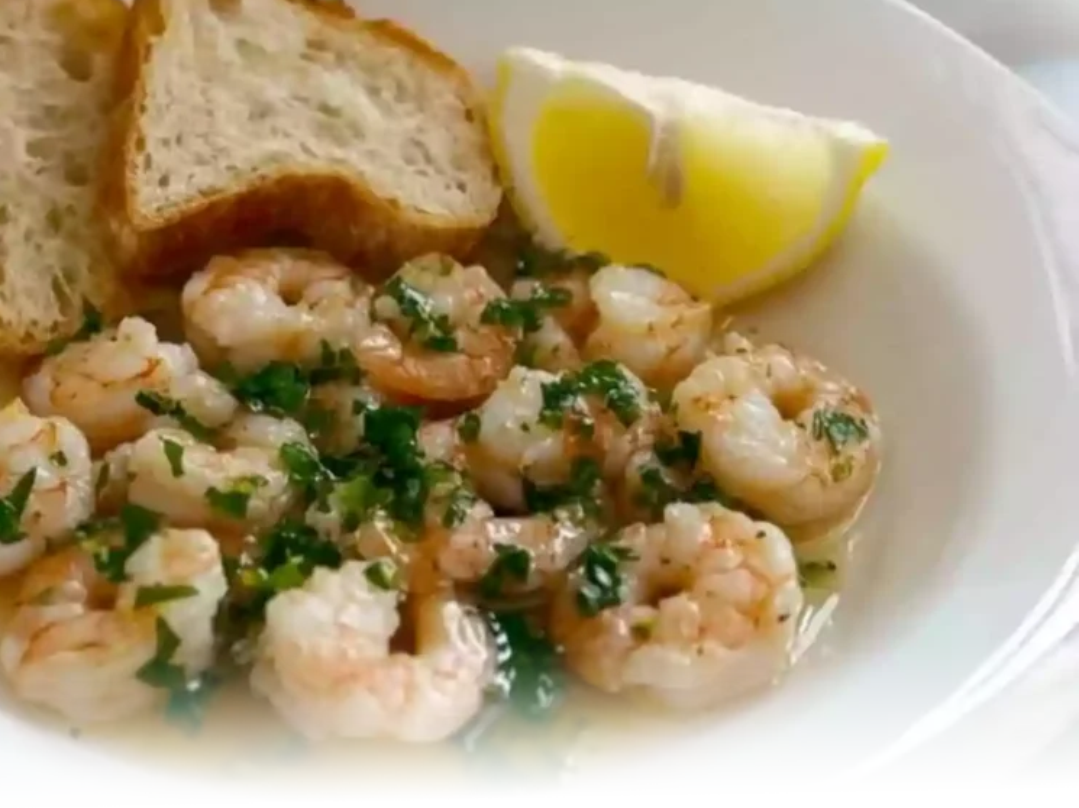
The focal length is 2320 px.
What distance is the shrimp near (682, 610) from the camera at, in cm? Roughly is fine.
Roughly 35 cm
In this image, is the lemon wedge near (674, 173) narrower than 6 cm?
Yes
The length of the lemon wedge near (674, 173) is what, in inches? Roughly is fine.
Roughly 3 in
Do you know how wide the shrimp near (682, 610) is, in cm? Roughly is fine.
Roughly 4 cm
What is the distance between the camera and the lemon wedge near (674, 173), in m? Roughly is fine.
Roughly 0.42 m
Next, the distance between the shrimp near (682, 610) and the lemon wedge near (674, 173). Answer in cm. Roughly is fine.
Roughly 10 cm
